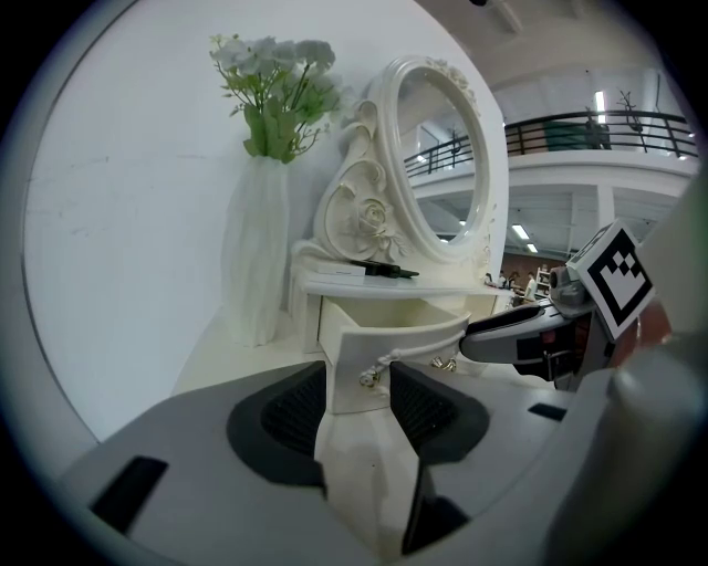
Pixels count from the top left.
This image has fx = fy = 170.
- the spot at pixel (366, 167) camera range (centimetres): 25.7
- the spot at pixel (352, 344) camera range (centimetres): 11.0
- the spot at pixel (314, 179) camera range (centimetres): 26.7
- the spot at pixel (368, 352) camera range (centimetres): 11.0
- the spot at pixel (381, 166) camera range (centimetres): 26.5
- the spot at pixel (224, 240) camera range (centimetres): 13.8
